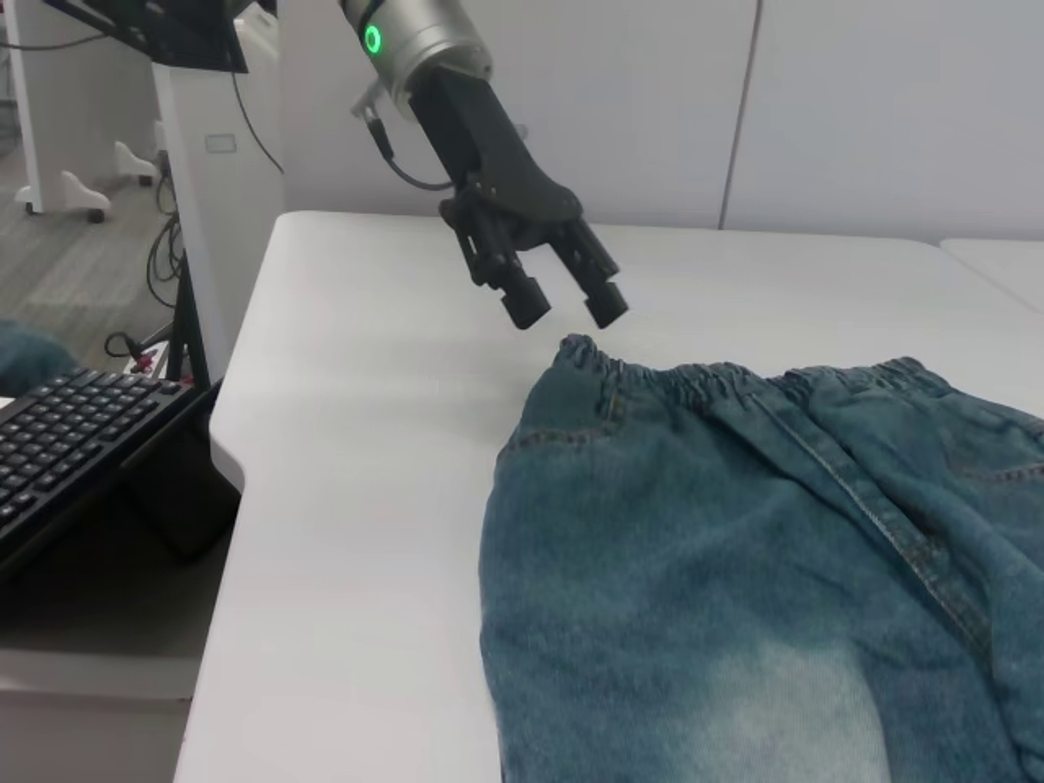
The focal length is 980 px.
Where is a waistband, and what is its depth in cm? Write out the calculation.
Location: (690, 384)
Edges: (576, 367), (947, 393)
Span in pixels = sqrt((947 - 576)^2 + (393 - 367)^2) = 372 px
Real span: about 21.2 cm
Depth = focal length * real span / span in pixels = 980 * 21.2 / 372 = 55.8 cm
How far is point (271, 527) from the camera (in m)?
0.429
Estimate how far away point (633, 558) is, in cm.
42.6
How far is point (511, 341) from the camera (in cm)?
62.5
